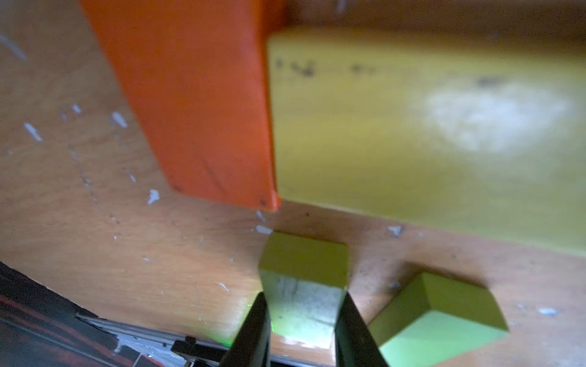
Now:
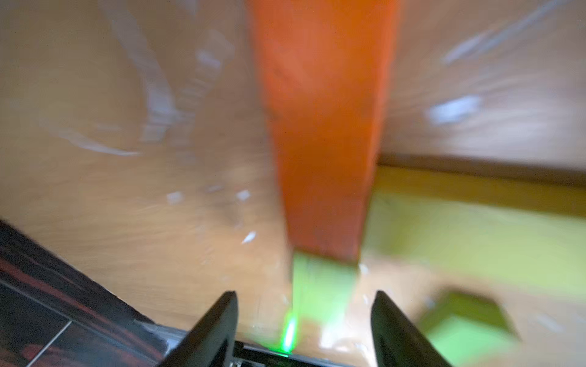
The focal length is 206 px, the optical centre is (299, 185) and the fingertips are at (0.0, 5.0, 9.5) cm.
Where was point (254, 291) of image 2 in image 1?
[187, 276]
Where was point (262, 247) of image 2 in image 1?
[174, 215]
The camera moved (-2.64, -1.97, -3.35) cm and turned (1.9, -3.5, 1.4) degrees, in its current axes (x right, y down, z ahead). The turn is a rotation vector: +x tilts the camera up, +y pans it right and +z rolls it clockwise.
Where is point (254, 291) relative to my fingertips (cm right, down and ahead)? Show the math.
Same point in image 1: (187, 276)
Lens distortion: small
Without the rotation = (187, 276) rotated by (-1.9, 3.5, -1.4) degrees = (204, 284)
Parallax in x = 204 - 254 = -50 px
Pixels from centre = 204 - 299 = -95 px
Depth = (focal length * move right - pixels from centre * move ahead) / parallax = (206 * (-2.64) - (-95) * (-3.35)) / (-50) = (-543.84 - 318.25) / (-50) = -862.09 / (-50) = 17.2 cm
Right of the camera ~ -3.8 cm
Down from the camera ~ 8.3 cm
Offset = (right, down, depth) - fingertips = (-3.8, 8.3, 17.2) - (0.0, 5.0, 9.5) = (-3.8, 3.3, 7.7) cm
Is that point where the fingertips would close? no
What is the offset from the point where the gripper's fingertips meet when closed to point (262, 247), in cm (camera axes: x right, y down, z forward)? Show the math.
Same point in image 1: (174, 215)
Lens distortion: small
Without the rotation = (174, 215) rotated by (-1.9, 3.5, -1.4) degrees = (191, 224)
Parallax in x = 191 - 262 = -71 px
Pixels from centre = 191 - 299 = -108 px
Depth = (focal length * move right - pixels from centre * move ahead) / parallax = (206 * (-2.64) - (-108) * (-3.35)) / (-71) = (-543.84 - 361.8) / (-71) = -905.64 / (-71) = 12.8 cm
Right of the camera ~ -2.3 cm
Down from the camera ~ 3.6 cm
Offset = (right, down, depth) - fingertips = (-2.3, 3.6, 12.8) - (0.0, 5.0, 9.5) = (-2.3, -1.4, 3.3) cm
Is that point where the fingertips would close? no
